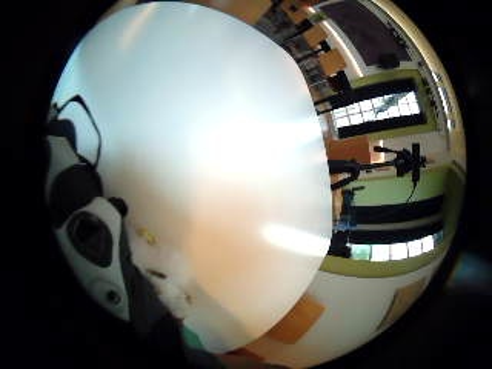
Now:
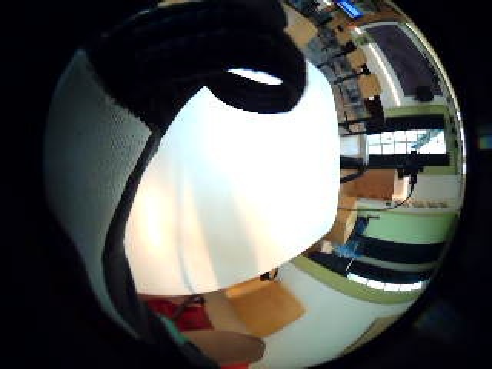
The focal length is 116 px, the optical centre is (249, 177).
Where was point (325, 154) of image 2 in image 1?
[313, 163]
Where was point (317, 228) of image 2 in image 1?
[318, 254]
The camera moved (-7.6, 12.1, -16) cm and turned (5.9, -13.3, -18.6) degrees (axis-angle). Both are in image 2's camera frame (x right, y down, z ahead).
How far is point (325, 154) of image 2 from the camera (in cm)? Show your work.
In image 1: (313, 163)
Lens distortion: too large to triangulate
Estimated depth ≈ 34.8 cm
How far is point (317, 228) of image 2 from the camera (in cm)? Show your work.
In image 1: (318, 254)
Lens distortion: too large to triangulate
Estimated depth ≈ 34.6 cm
